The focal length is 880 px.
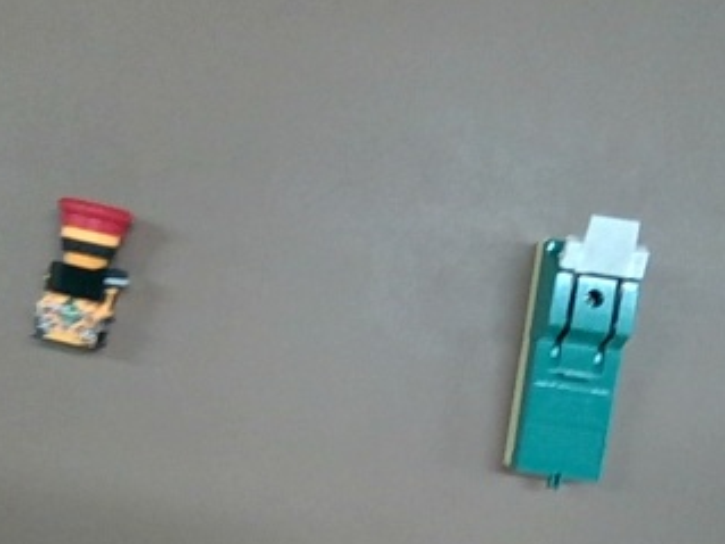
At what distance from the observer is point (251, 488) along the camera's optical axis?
46.3 centimetres

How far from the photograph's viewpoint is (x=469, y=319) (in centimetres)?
47.4

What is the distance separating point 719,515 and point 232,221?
302 millimetres

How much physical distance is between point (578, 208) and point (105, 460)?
0.287 metres

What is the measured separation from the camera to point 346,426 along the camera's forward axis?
0.468 meters

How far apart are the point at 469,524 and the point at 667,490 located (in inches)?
4.19

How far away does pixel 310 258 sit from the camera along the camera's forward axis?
47.5 centimetres

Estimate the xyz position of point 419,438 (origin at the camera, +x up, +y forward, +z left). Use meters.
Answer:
(-0.089, 0.468, -0.030)

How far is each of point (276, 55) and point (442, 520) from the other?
26.4 centimetres

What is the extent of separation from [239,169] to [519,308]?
0.167 meters

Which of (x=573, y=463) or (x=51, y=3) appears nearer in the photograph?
(x=573, y=463)

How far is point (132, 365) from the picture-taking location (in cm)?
46.7

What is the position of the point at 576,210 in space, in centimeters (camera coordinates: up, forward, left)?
(3.2, 48.1, -11.3)

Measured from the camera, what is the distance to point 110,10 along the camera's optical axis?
0.482 meters

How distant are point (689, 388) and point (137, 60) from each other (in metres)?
0.344

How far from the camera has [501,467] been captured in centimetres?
46.8

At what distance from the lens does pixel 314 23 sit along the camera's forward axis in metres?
0.485

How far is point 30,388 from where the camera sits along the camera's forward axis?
0.464 metres

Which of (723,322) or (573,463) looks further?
(723,322)

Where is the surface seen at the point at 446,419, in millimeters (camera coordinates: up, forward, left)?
(-79, 469, -44)

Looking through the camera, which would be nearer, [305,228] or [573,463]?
[573,463]
